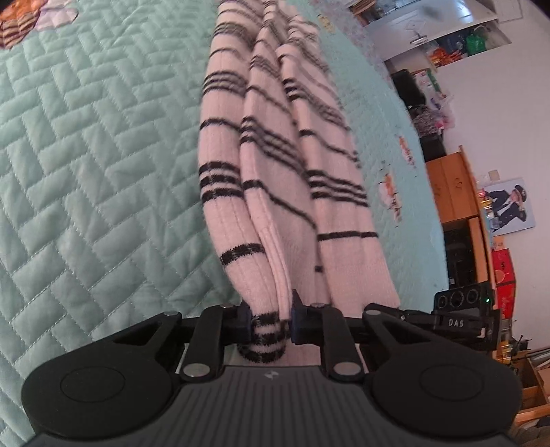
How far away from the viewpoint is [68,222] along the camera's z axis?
0.090 meters

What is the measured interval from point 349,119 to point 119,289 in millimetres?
386

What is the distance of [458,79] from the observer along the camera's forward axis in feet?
5.078

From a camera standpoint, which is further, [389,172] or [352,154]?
[389,172]

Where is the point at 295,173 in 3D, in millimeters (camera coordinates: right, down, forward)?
(18, -43, 181)

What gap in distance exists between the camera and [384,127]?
20.34 inches

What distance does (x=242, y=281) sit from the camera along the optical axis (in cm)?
11.8

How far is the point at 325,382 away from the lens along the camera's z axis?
0.179 ft

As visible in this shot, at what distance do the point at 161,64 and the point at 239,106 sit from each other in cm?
7.0

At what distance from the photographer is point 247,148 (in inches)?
5.81

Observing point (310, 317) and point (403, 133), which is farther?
point (403, 133)

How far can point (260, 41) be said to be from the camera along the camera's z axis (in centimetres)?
19.3

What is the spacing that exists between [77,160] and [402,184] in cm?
55.1

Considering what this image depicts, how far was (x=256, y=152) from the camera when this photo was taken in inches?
5.87

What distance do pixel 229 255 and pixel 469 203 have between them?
1495mm

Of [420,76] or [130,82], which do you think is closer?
[130,82]

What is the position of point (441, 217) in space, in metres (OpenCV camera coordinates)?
(0.980, -0.090, 1.232)

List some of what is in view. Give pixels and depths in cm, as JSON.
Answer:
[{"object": "wooden cabinet", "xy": [454, 192], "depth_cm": 117.9}, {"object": "mint quilted bedspread", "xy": [86, 178], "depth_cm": 10.0}, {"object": "pink black-striped sweater", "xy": [275, 165], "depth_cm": 16.5}]
